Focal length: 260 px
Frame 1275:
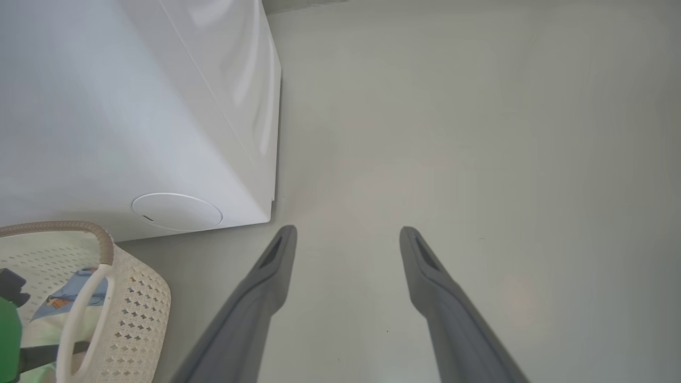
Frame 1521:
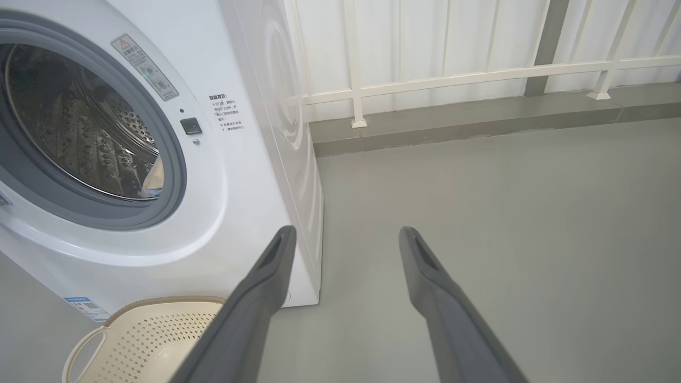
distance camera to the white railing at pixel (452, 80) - 102 cm
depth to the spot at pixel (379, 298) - 57 cm
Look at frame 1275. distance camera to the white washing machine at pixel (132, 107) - 20 cm
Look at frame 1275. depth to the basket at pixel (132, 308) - 27 cm
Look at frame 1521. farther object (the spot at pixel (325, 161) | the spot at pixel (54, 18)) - the spot at pixel (325, 161)
